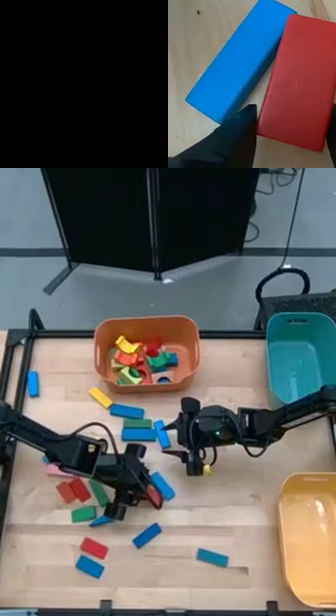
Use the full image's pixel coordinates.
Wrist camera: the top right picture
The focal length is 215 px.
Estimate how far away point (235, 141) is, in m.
0.07
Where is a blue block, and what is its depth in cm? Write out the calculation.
Pixel: (238, 57)
Endpoints: (204, 114), (282, 4)
Size in the image = √((282 − 204)² + (114 − 4)²) = 135 px
Real size ≈ 7.4 cm
Distance from the camera = focal length × real size / size in the image = 215 × 7.4 / 135 = 11.8 cm
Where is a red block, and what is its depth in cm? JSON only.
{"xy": [301, 81], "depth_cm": 9.1}
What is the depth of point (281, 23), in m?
0.12
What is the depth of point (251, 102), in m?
0.12
